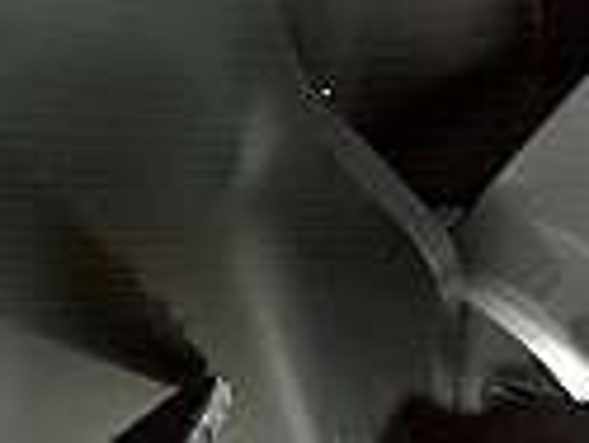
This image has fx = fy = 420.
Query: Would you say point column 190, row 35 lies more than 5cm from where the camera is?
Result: yep
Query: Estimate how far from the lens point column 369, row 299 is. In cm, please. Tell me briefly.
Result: I'd estimate 12.6cm.
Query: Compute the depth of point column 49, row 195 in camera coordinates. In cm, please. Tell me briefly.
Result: The depth is 9.1cm.
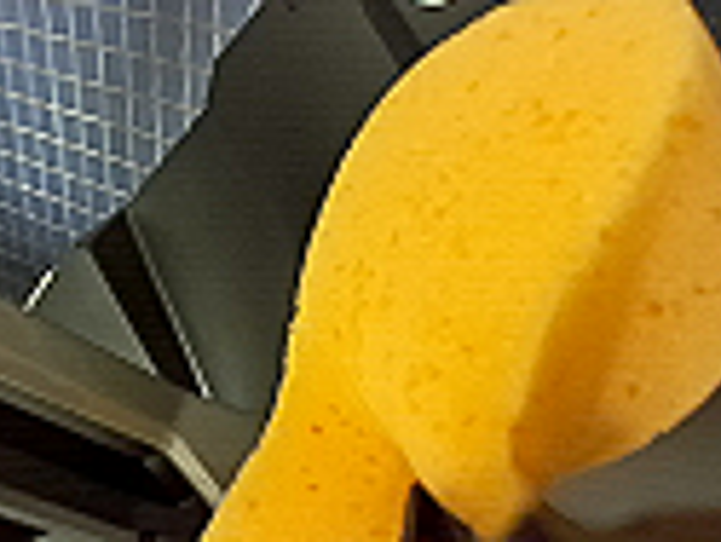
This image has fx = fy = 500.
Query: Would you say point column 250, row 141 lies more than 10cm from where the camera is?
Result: yep
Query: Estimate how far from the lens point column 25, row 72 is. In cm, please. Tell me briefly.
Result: I'd estimate 81.9cm.
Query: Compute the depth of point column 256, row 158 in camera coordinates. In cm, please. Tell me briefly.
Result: The depth is 33.0cm.
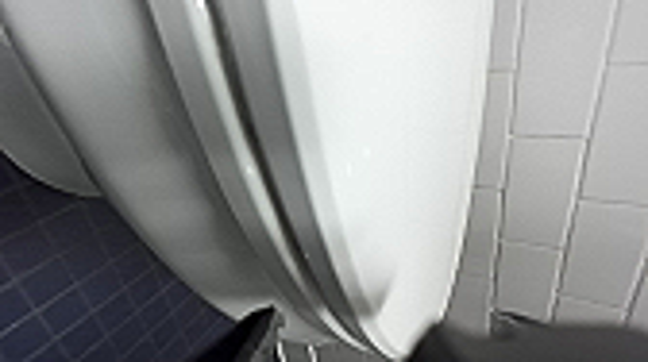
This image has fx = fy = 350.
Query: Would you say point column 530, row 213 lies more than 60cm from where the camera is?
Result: nope
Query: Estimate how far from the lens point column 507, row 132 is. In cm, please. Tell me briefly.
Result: I'd estimate 43.8cm.
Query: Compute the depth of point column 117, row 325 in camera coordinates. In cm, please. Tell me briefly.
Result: The depth is 53.1cm.
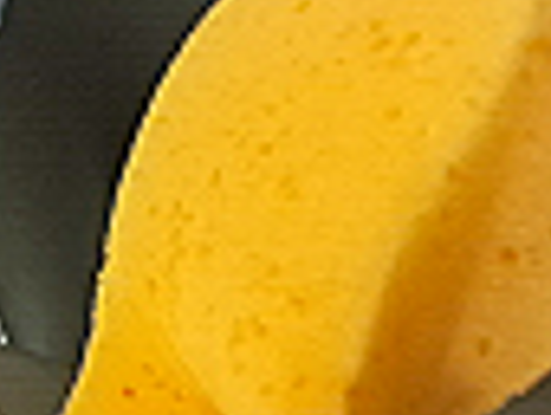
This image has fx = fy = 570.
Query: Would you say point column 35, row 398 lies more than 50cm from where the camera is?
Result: nope
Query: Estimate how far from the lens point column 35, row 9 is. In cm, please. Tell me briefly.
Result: I'd estimate 31.0cm.
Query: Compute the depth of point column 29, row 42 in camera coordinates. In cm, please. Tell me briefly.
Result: The depth is 31.9cm.
